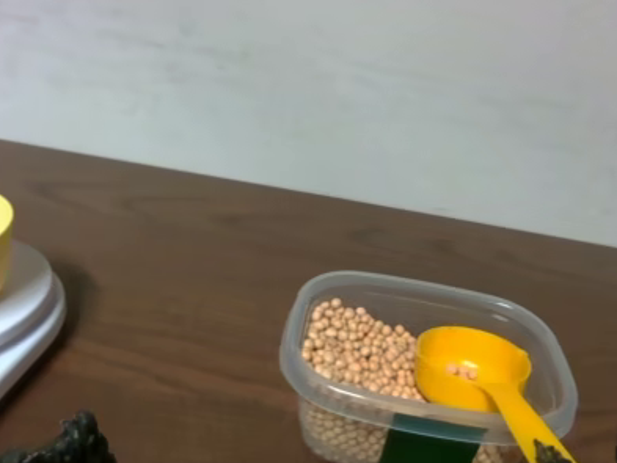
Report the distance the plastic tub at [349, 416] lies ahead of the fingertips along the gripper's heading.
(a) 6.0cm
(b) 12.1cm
(b)

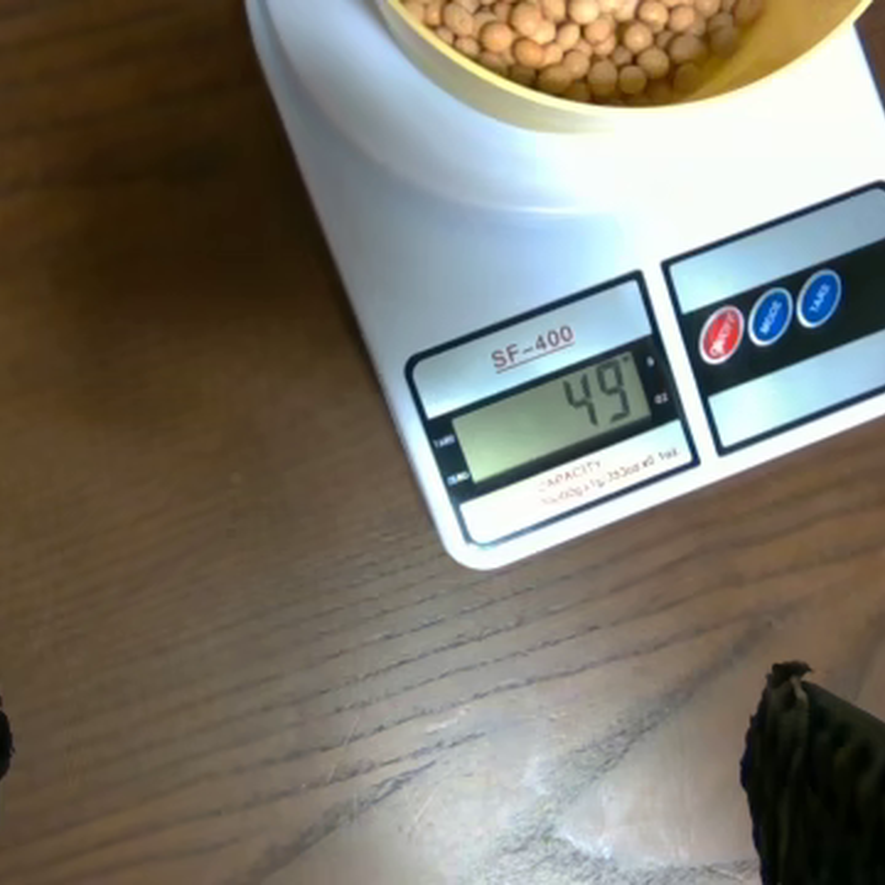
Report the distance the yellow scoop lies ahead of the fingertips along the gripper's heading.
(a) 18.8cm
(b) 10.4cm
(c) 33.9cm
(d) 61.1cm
(b)

